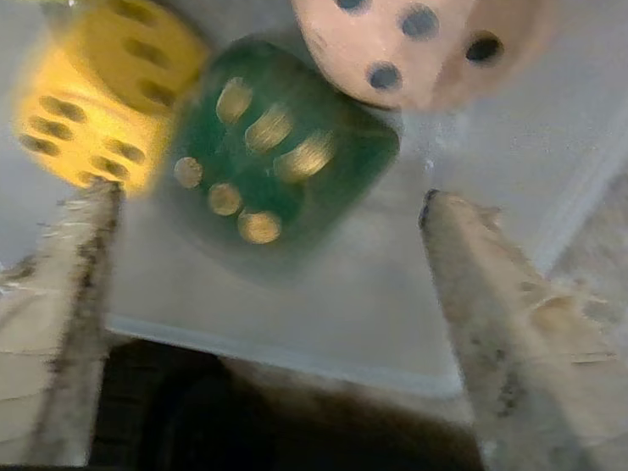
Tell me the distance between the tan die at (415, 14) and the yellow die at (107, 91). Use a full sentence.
The distance separating the tan die at (415, 14) and the yellow die at (107, 91) is roughly 0.081 m.
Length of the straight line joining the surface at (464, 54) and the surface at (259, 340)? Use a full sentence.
Taking depth into account, the surface at (464, 54) and the surface at (259, 340) are 0.127 m apart.
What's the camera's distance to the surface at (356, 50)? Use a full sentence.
The surface at (356, 50) appears at a camera distance of 0.126 m.
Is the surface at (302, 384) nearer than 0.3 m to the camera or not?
No.
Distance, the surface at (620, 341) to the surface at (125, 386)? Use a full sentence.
The real-world distance between the surface at (620, 341) and the surface at (125, 386) is approximately 0.274 m.
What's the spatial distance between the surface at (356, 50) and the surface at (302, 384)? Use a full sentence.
The surface at (356, 50) and the surface at (302, 384) sit about 0.318 m from each other.
